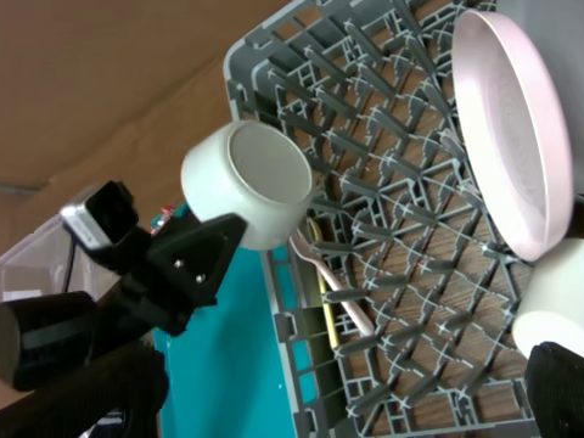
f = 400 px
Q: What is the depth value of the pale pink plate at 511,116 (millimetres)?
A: 331 millimetres or so.
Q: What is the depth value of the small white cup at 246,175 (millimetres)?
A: 316 millimetres or so.
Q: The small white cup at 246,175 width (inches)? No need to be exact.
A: 4 inches wide.
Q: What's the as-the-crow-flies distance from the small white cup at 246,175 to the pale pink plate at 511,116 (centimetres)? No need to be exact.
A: Approximately 23 centimetres.
